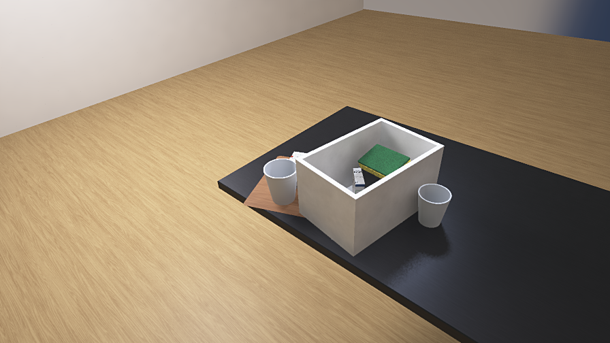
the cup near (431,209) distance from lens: 86.2 centimeters
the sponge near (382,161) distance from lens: 90.9 centimeters
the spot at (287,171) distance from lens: 101.3 centimeters
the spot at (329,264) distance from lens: 166.6 centimeters
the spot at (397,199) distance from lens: 85.5 centimeters
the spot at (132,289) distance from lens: 160.5 centimeters
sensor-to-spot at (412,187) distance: 87.6 centimeters
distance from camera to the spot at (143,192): 216.6 centimeters
